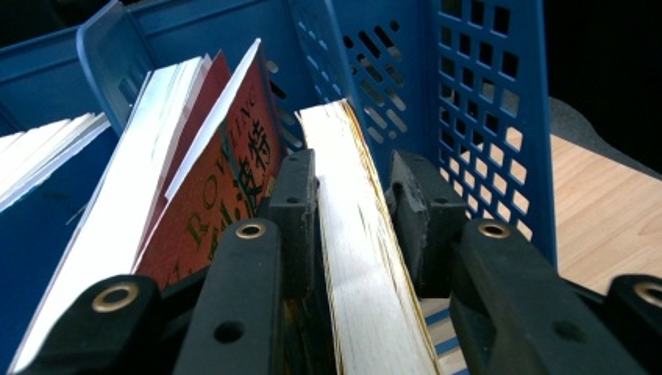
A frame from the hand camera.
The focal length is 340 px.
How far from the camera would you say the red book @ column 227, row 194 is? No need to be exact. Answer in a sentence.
From the viewpoint of this photo, the red book @ column 227, row 194 is 0.12 m away.
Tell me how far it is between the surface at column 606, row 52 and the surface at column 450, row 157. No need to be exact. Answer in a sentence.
The surface at column 606, row 52 and the surface at column 450, row 157 are 1.06 m apart.
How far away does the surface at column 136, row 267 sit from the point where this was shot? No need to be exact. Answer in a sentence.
The surface at column 136, row 267 lies at roughly 0.06 m from the camera.
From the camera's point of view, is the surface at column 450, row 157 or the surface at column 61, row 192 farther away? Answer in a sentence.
Of the surface at column 61, row 192 and the surface at column 450, row 157, the one sitting further away is the surface at column 450, row 157.
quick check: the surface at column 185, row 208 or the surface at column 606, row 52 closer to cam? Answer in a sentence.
For the surface at column 185, row 208 versus the surface at column 606, row 52, closer to the camera is the surface at column 185, row 208.
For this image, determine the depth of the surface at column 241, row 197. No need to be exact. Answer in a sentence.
From where the picture was taken, the surface at column 241, row 197 is about 0.13 m away.
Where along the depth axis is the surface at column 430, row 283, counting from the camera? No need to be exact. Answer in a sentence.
The surface at column 430, row 283 lies at roughly 0.09 m from the camera.
